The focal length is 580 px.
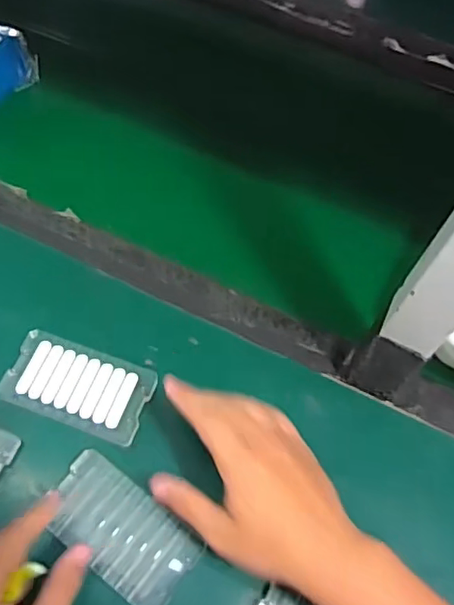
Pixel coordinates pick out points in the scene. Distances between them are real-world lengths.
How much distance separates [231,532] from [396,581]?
0.108 metres

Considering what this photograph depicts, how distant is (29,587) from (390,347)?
0.307m

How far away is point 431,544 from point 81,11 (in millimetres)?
1158

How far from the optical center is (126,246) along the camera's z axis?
22.91 inches

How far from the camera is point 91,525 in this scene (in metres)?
0.435

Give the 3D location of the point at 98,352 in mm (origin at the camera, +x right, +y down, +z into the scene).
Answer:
(-116, 45, 511)

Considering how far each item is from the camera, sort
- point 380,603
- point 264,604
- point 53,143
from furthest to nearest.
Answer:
point 53,143 → point 264,604 → point 380,603

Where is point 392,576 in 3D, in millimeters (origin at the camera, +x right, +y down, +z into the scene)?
(106, 176, 372)

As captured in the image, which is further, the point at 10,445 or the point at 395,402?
the point at 395,402

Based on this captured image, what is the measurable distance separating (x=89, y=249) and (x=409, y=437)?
346 millimetres

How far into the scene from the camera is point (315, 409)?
1.653ft

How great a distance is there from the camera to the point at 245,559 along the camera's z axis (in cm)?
37.9

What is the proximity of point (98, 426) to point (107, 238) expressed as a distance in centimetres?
20.0

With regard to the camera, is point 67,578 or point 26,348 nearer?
point 67,578

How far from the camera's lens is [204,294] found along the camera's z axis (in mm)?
560

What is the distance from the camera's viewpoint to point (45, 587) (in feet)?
1.217

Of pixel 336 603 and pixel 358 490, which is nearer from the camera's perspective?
pixel 336 603

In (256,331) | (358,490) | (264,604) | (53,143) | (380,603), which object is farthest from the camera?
(53,143)

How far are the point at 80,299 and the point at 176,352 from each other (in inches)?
4.25

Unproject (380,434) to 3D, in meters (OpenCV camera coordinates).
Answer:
(0.131, 0.113, 0.501)

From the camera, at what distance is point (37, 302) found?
1.763ft

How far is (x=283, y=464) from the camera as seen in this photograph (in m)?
0.393

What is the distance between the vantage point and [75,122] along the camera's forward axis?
0.725m
